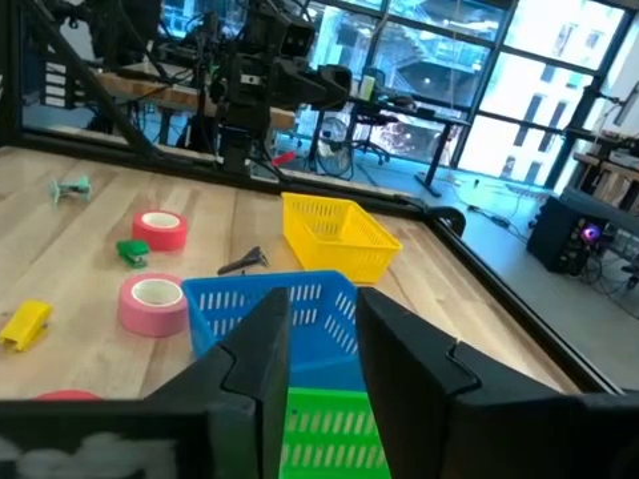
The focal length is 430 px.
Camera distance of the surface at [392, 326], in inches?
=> Close to 3.5 inches.
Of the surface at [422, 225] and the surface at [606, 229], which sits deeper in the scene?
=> That would be the surface at [606, 229].
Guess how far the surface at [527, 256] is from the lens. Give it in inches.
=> Roughly 139.2 inches from the viewpoint.
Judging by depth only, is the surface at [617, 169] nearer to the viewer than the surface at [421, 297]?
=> Nope.
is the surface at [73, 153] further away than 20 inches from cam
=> Yep.
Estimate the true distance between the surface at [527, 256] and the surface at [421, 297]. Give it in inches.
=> Roughly 132.2 inches.
